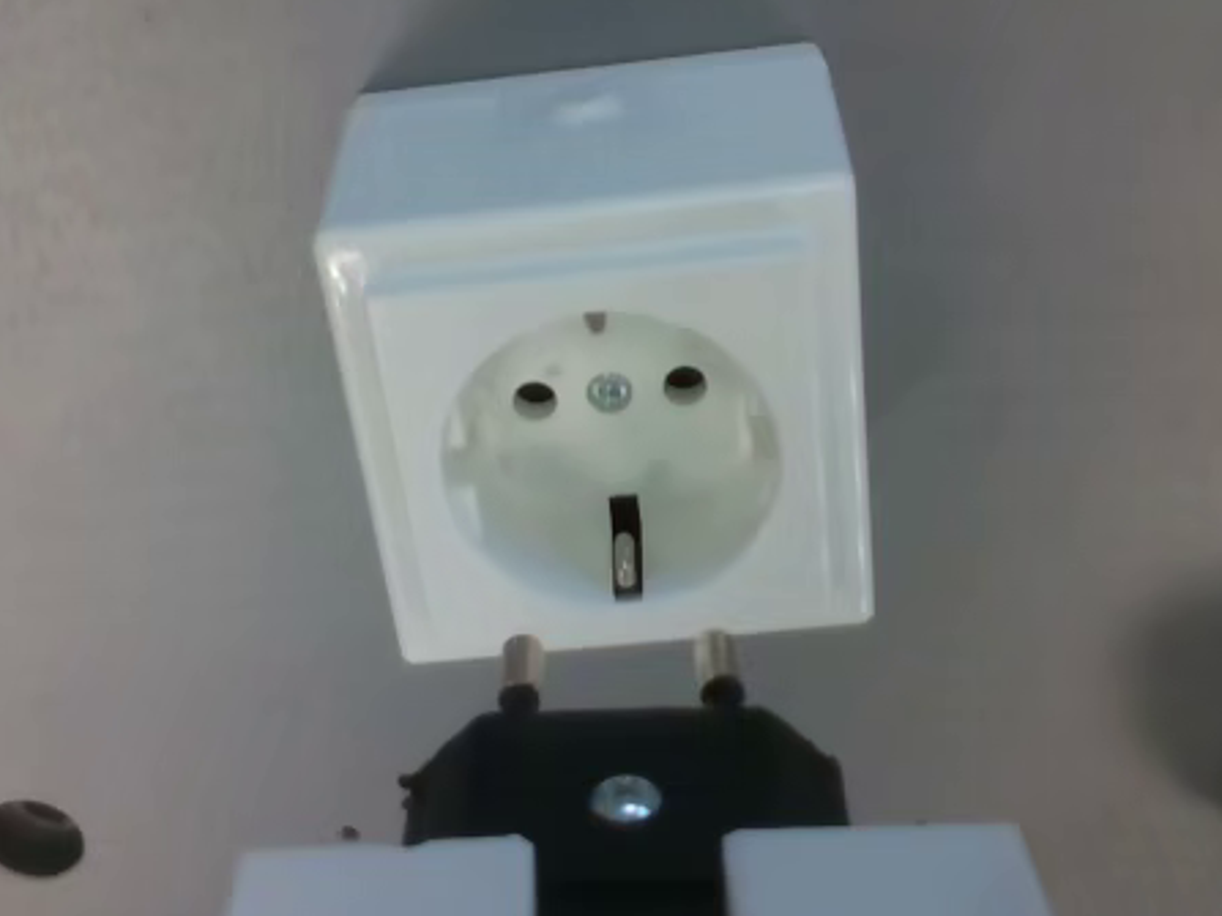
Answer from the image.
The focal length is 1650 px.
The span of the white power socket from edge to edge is 5.9cm.
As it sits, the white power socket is 5.1cm tall.
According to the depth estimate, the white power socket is 20.5cm from the camera.
